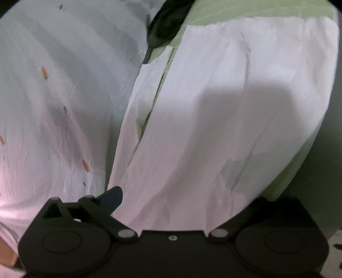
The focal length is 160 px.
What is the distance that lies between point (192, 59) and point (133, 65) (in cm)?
42.0

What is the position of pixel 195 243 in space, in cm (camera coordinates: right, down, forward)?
(0.8, 3.5, 5.1)

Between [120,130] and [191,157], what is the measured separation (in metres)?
0.553

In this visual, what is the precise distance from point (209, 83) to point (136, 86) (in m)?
0.463

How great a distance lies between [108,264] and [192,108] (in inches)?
7.72

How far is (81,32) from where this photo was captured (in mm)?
409

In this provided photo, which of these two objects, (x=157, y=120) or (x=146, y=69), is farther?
(x=146, y=69)

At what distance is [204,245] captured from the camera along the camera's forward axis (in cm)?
4.9

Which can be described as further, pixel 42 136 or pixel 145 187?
pixel 42 136

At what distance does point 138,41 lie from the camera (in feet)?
1.692

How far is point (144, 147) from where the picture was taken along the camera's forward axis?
343mm

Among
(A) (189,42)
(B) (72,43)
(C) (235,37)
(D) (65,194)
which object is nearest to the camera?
(C) (235,37)

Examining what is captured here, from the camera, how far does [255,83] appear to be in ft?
0.401

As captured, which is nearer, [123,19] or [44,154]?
[123,19]

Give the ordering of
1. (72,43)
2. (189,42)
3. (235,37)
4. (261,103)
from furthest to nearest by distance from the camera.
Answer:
(72,43) > (189,42) > (235,37) > (261,103)

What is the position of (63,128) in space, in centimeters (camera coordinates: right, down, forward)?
(-47.4, -8.3, 55.7)

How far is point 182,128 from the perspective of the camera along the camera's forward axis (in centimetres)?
22.1

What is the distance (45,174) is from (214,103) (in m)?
0.859

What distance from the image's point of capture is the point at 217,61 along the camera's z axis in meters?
0.175

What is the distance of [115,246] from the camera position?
0.047 metres

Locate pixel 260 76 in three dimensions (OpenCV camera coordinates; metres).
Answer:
(0.078, -0.065, 0.118)

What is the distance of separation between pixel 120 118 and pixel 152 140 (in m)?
0.392

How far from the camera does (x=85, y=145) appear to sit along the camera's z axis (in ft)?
2.042
